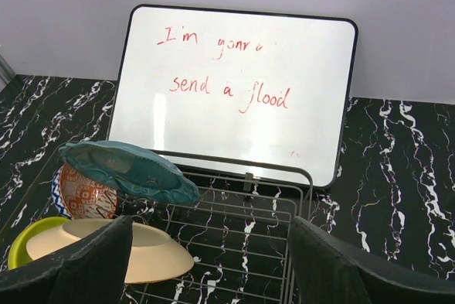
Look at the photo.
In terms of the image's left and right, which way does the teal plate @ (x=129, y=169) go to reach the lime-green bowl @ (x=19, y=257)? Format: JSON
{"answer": "left"}
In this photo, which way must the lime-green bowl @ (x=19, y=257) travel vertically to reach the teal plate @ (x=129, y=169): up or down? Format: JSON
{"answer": "up"}
